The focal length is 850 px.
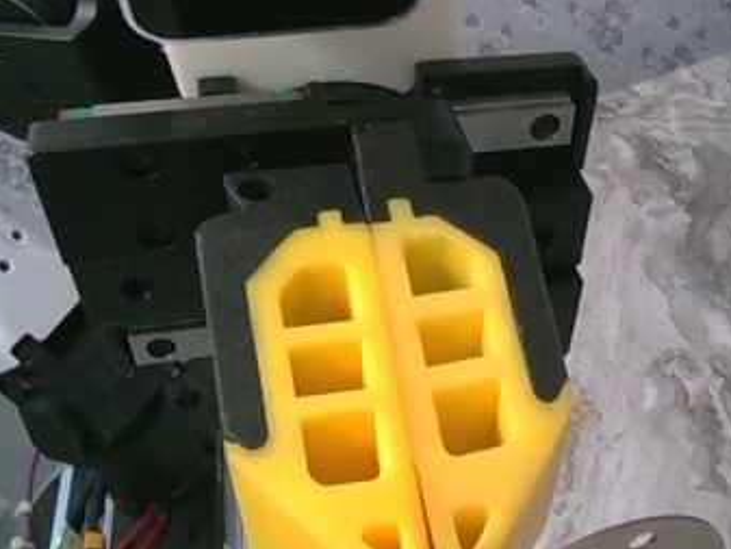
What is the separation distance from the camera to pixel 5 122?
265mm

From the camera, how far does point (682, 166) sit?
2.020 feet

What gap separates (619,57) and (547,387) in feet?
2.31

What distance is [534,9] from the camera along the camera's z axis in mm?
726

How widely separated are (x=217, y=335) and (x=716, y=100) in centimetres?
63.3

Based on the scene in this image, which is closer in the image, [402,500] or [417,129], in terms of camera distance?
[402,500]

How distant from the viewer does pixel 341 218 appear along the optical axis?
13.8 centimetres

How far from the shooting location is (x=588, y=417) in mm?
475

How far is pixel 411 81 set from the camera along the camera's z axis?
168 millimetres

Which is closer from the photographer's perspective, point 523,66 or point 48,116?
point 523,66

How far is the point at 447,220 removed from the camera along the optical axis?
0.447 feet

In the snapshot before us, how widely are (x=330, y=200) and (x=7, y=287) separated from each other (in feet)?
1.12

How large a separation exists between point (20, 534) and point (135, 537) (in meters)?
0.10

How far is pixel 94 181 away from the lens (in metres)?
0.15

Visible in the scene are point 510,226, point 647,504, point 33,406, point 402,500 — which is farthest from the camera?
point 33,406

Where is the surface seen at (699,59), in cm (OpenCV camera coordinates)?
(31.1, -20.1, 77.4)

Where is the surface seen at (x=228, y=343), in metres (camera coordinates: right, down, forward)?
(-0.019, 0.010, 0.124)

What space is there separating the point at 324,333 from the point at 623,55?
0.71 meters

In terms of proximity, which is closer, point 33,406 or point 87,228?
point 87,228

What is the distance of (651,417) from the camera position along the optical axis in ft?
1.51

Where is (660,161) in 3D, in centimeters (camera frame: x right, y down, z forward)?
(22.4, -8.6, 62.8)

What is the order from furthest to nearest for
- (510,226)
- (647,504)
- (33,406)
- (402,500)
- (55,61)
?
(33,406)
(647,504)
(55,61)
(510,226)
(402,500)

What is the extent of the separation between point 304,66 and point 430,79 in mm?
25
